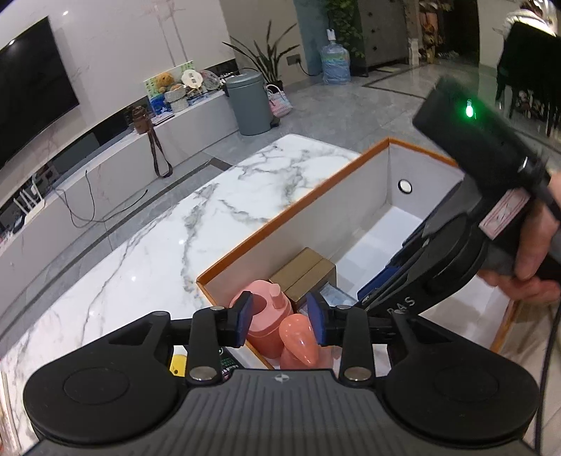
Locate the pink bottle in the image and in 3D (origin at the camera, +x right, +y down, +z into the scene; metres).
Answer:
[266, 316], at (-0.012, 0.075, 0.213)

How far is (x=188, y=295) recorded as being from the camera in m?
0.339

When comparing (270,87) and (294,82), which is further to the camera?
(294,82)

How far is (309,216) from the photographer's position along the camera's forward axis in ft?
0.852

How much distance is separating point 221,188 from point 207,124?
1302 mm

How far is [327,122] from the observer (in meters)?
1.607

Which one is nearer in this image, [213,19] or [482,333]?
[482,333]

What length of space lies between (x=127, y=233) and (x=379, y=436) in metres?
1.425

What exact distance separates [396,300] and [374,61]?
2.948 meters

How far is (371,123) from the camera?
149.0cm

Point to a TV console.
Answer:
(104, 165)

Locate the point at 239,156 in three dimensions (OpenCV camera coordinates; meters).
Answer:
(-0.239, -0.414, 1.482)

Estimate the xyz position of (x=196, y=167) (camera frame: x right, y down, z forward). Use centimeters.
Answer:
(-50.6, -36.6, 150.3)

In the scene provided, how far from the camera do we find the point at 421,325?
8.0 cm

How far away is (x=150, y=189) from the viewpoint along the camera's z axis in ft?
4.780

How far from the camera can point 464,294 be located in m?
0.251

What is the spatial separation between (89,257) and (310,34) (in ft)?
8.341

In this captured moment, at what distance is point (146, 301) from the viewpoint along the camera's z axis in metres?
0.343

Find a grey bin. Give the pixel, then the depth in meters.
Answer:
(250,103), 1.515 meters

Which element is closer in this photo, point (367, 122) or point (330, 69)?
point (367, 122)
